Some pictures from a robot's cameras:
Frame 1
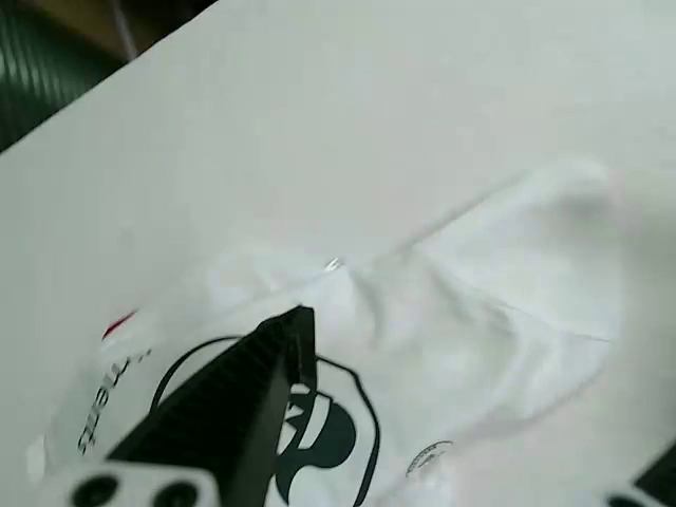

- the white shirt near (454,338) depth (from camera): 27.7 cm
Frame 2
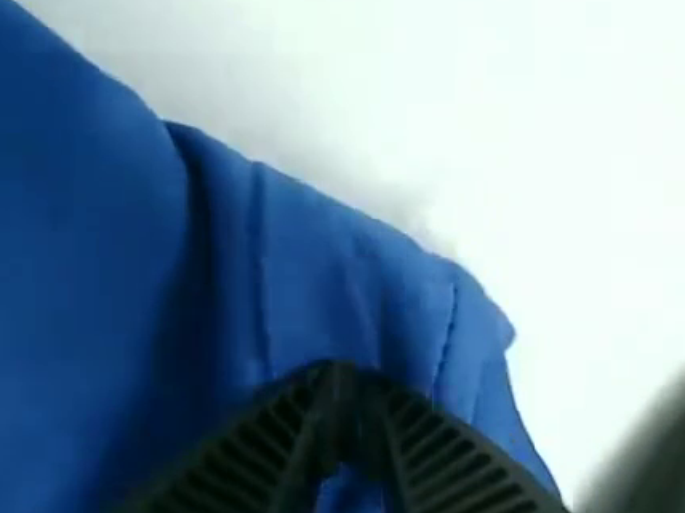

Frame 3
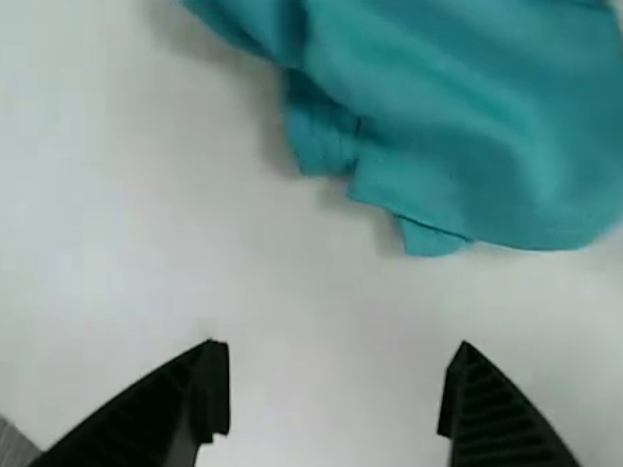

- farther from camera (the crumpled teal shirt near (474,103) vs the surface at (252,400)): the surface at (252,400)
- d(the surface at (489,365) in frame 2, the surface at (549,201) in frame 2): 3.8 cm
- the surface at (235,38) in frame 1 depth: 36.6 cm
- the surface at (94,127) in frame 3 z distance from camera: 24.1 cm
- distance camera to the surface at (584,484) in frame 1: 24.5 cm
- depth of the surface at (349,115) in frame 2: 14.4 cm
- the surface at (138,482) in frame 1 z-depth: 7.2 cm
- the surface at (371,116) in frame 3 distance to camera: 19.5 cm
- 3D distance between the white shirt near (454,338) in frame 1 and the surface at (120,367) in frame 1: 22.6 cm
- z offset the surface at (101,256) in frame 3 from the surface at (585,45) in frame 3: 6.7 cm
